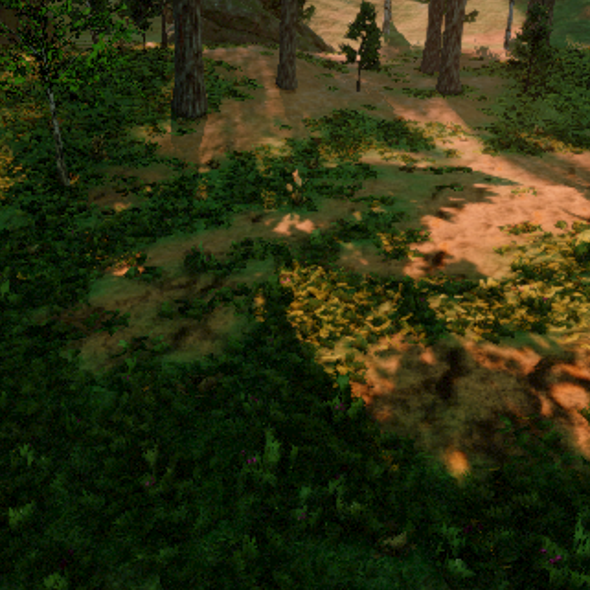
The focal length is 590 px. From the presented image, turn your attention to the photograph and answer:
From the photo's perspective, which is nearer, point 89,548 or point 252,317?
point 89,548

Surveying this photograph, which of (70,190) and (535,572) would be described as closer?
(535,572)

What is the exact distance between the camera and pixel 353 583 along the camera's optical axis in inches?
220

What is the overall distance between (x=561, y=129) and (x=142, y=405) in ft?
74.6

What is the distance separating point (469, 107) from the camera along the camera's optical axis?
85.2ft

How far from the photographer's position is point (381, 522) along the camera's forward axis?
613cm

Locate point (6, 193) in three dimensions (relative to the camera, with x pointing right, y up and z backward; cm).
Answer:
(-740, 259, -1453)

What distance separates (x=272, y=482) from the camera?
6502mm

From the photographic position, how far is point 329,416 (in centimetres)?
768

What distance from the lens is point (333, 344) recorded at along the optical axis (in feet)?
29.6

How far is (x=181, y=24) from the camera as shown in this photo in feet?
62.2

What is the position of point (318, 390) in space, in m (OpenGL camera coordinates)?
(0.30, -1.28, -8.03)

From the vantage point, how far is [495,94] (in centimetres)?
2713

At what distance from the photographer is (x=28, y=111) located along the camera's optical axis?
17898 millimetres

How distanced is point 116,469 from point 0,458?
1.48 meters

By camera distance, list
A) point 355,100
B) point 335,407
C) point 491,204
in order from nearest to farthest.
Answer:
point 335,407 < point 491,204 < point 355,100

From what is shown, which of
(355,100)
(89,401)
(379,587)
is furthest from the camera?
(355,100)

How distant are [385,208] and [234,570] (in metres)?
10.7

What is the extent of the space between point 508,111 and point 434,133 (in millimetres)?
5363

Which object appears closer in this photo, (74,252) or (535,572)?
(535,572)

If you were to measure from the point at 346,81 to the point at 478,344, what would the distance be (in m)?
21.4

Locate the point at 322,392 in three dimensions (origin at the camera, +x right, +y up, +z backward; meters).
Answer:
(0.34, -1.28, -7.82)

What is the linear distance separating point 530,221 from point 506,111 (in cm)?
1460
